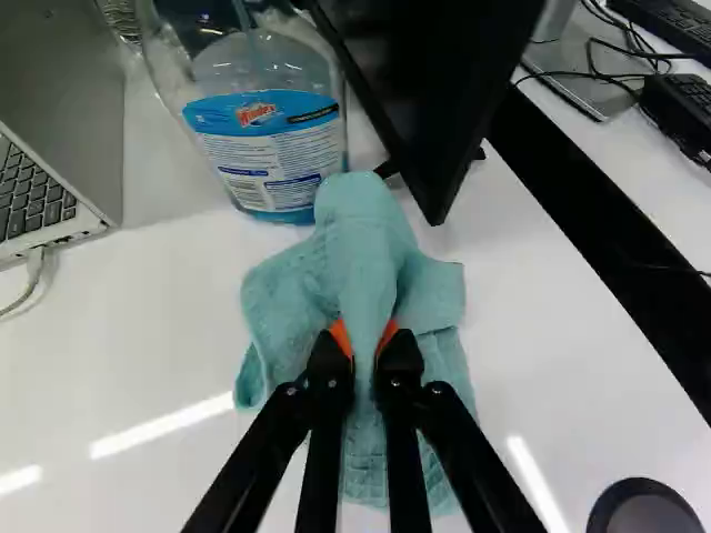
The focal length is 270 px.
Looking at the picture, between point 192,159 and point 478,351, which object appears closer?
point 478,351

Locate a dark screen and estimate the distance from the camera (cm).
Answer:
(433, 79), 14.5 cm

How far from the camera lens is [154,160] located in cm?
28.6

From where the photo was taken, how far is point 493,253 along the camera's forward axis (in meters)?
0.243

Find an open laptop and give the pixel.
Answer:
[57, 166]

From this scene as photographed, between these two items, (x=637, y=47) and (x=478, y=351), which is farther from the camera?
(x=637, y=47)

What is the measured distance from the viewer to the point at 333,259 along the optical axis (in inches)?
7.09

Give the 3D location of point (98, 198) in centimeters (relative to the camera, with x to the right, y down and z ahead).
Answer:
(-23.2, -6.8, 22.5)

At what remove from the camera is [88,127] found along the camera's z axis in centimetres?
23.6

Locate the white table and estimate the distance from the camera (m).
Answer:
(146, 333), 0.210 m

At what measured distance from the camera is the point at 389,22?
0.555 ft

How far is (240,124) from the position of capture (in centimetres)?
15.8

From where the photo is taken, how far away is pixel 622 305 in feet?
0.753

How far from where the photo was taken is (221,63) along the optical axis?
0.445 feet

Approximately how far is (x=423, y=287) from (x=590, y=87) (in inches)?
14.32

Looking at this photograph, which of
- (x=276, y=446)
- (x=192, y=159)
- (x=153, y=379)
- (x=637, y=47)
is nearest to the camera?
(x=276, y=446)

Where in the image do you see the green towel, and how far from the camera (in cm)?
(367, 250), 16.5 cm

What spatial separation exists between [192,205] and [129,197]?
0.070 metres

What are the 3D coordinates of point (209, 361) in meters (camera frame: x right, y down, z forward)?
(-0.120, 0.065, 0.202)

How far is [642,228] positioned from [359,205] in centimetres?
28.6

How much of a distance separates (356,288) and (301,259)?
0.233 ft
